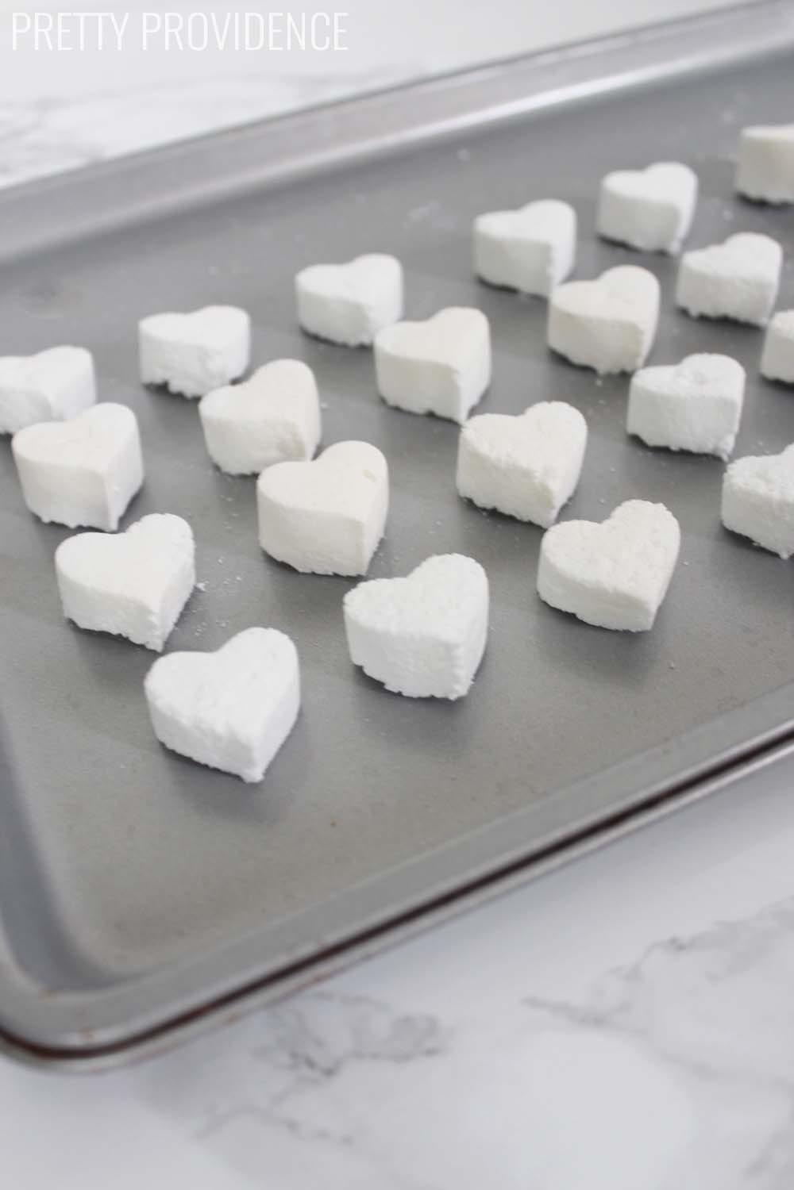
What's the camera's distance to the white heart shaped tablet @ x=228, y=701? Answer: 16 inches
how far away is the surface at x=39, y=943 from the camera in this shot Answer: 15 inches
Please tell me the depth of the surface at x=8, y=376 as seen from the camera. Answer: 20 inches
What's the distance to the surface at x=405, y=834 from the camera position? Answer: 16 inches
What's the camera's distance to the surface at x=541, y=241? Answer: 21 inches
